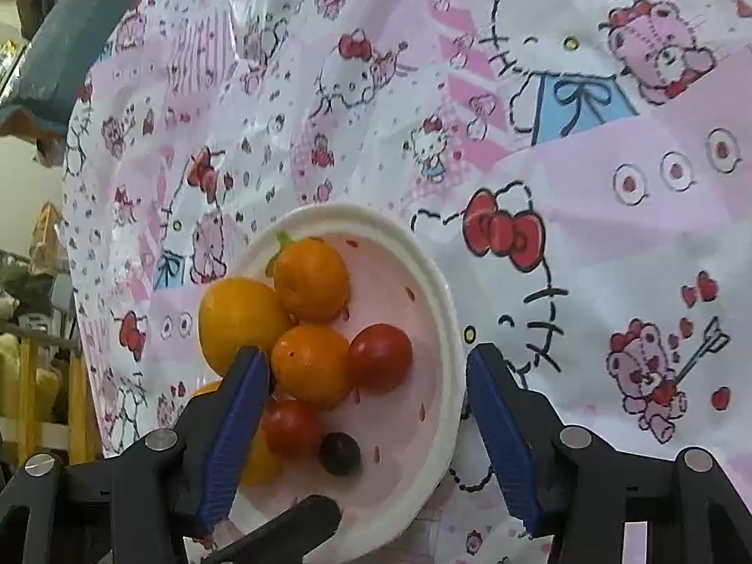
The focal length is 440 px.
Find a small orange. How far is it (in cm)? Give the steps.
Pixel: (310, 272)
Edges: (276, 289), (348, 273)
Apparent size = √((348 - 276)² + (289 - 273)²) = 74 px
Real size ≈ 4.1 cm
Depth = focal length × real size / apparent size = 440 × 4.1 / 74 = 24.4 cm
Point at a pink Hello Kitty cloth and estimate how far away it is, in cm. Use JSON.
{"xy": [626, 34], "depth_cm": 16.7}
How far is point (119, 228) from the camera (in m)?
0.41
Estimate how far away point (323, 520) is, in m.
0.13
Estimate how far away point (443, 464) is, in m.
0.16
